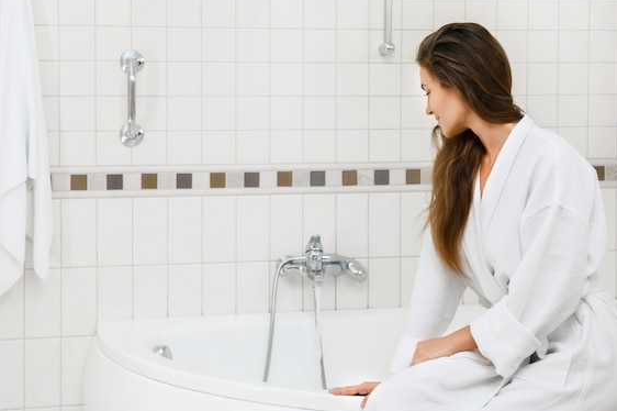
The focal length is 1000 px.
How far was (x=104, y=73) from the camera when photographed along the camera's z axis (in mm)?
3102

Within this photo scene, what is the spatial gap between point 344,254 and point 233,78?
68 cm

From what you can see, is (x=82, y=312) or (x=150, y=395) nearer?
(x=150, y=395)

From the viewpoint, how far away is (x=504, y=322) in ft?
6.83

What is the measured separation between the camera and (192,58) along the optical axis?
3.15m

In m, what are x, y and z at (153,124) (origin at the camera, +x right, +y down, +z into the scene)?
(-0.49, -0.25, 3.14)

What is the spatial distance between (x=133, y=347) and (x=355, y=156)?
3.20 ft

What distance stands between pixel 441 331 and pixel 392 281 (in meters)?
0.93

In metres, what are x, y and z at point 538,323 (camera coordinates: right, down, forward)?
(0.47, 0.24, 2.06)

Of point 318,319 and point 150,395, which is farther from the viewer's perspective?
point 318,319

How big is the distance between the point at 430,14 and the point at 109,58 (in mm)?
1054

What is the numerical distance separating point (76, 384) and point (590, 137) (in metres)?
1.90

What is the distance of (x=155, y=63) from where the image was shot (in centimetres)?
313

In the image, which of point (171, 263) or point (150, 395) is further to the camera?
point (171, 263)

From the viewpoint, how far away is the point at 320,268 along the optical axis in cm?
318

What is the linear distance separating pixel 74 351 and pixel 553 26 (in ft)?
6.27

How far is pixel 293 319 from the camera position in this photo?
10.6 feet

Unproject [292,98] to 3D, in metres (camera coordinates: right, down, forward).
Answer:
(-0.05, -0.35, 3.22)

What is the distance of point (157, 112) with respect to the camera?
3142 millimetres

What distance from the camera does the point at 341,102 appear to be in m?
3.26

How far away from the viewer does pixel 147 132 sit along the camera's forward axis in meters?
3.14
